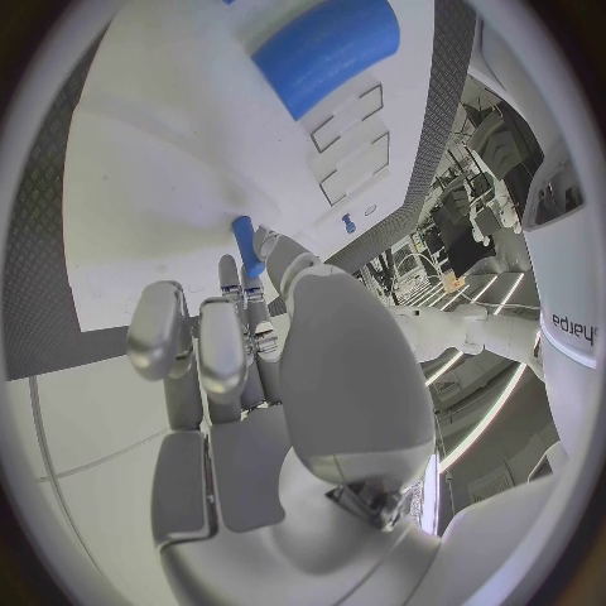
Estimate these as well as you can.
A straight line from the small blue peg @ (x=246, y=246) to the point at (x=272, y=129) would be 0.07m long.
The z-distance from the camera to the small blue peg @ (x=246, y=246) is 0.13m.
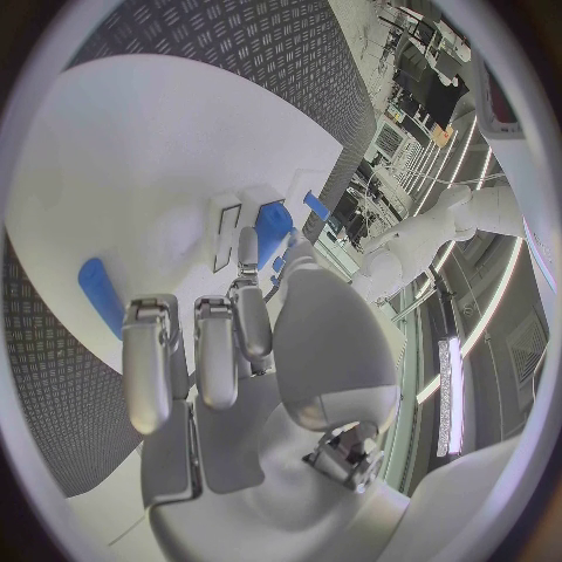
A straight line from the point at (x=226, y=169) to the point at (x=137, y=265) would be 0.08m long.
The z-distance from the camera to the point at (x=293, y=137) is 0.13m.
